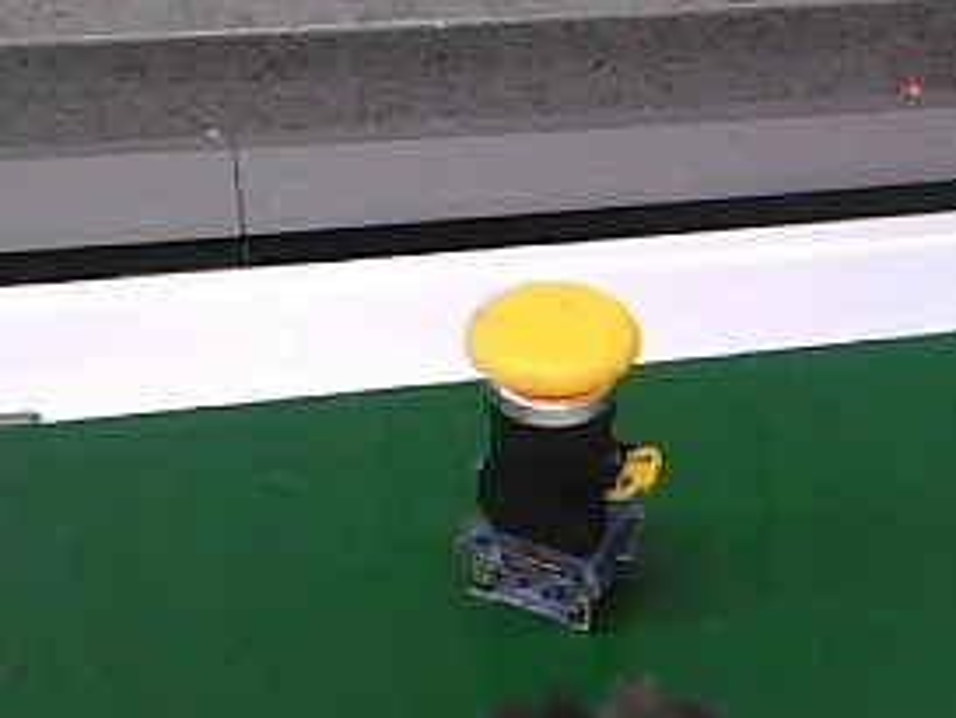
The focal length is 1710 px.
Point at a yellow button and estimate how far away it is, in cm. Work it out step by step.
Pixel: (555, 341)
Edges: (467, 341), (639, 341)
Size in the image = 639 − 467 = 172 px
Physical size ≈ 3.8 cm
Distance from the camera = focal length × physical size ÷ size in the image = 1710 × 3.8 ÷ 172 = 37.8 cm
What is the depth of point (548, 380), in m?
0.36
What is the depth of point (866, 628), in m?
0.40
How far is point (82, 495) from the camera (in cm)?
43.1
